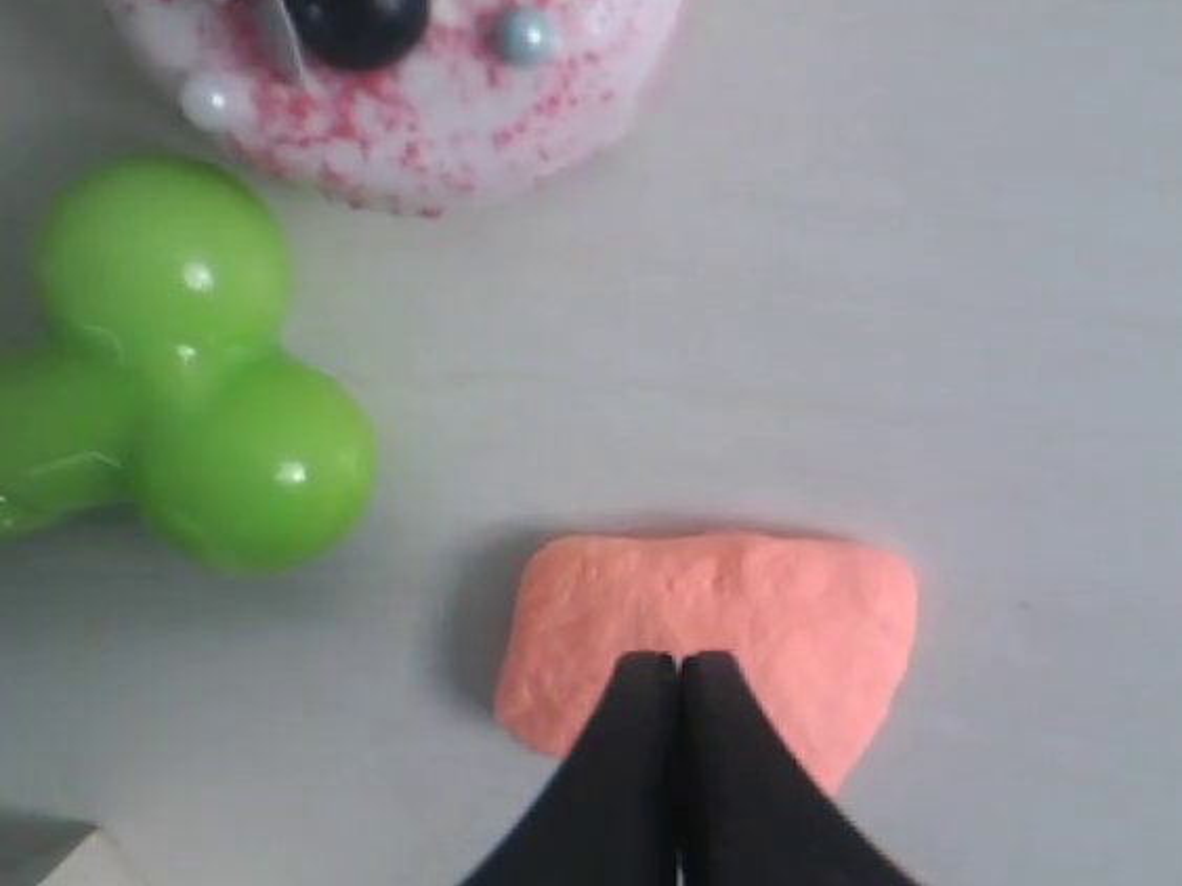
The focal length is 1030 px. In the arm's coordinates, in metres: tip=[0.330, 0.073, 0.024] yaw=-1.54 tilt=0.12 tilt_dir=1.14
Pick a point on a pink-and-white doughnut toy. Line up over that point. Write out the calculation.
Pink-and-white doughnut toy: pixel (402, 74)
Where the gripper would land: (698, 614)
Offset right in the image ≈ -0.032 m
Offset up in the image ≈ 0.071 m
Image right, in the arm's axes = (cos(yaw), sin(yaw)) = (cos(-1.54), sin(-1.54)) = (0.031, -1.000)
Image up, in the arm's axes = (-sin(yaw), cos(yaw)) = (1.000, 0.031)
Move = offset right × image right + offset up × image up = -0.032 × (0.031, -1.000) + 0.071 × (1.000, 0.031) = (0.070, 0.034) m
New position = tip + move = (0.330, 0.073) + (0.070, 0.034) = (0.400, 0.107) m
Length of the move = √(0.070² + 0.034²) = 0.078 m
Lined up to begin with (within 0.02 m)? 0.078 ≥ 0.02, so no
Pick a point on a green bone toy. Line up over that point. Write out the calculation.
Green bone toy: pixel (179, 381)
Where the gripper would land: (698, 614)
Offset right in the image ≈ -0.067 m
Offset up in the image ≈ 0.033 m
Image right, in the arm's axes = (cos(yaw), sin(yaw)) = (cos(-1.54), sin(-1.54)) = (0.031, -1.000)
Image up, in the arm's axes = (-sin(yaw), cos(yaw)) = (1.000, 0.031)
Move = offset right × image right + offset up × image up = -0.067 × (0.031, -1.000) + 0.033 × (1.000, 0.031) = (0.031, 0.068) m
New position = tip + move = (0.330, 0.073) + (0.031, 0.068) = (0.361, 0.141) m
Length of the move = √(0.031² + 0.068²) = 0.075 m
Lined up to begin with (within 0.02 m)? 0.075 ≥ 0.02, so no
